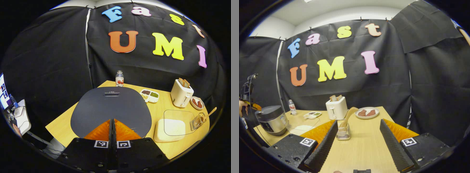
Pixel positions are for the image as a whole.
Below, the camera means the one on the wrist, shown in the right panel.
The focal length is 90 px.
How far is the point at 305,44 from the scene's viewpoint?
3.215 ft

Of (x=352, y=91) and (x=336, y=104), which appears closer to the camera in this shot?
(x=336, y=104)

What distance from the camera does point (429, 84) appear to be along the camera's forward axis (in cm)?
57.7

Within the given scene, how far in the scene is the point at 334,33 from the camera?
0.988 meters

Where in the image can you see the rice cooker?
(271,119)

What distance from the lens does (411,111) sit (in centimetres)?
87.1

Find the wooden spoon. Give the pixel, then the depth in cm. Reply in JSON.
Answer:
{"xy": [347, 116], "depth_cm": 35.2}

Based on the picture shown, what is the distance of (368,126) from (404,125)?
83.9cm

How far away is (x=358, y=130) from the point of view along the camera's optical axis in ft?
1.424

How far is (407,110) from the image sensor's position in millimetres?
888

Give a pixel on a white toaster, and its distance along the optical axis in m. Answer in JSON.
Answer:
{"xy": [337, 109], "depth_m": 0.605}

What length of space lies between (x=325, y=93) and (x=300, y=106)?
1.503 ft

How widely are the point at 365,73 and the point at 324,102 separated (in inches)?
24.62

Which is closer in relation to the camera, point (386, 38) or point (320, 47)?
point (386, 38)

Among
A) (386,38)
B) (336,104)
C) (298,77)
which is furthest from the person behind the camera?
(298,77)

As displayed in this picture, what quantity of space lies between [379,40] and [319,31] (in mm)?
940

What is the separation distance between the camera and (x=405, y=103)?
0.885m

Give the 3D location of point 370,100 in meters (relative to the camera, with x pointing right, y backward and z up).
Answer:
(0.185, -0.930, -0.183)

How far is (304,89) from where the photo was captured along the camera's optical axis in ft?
3.207

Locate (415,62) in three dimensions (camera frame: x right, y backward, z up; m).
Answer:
(0.667, -0.725, 0.315)

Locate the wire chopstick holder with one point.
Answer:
[343,132]

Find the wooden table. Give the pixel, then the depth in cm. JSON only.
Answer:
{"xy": [362, 149], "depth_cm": 26.4}
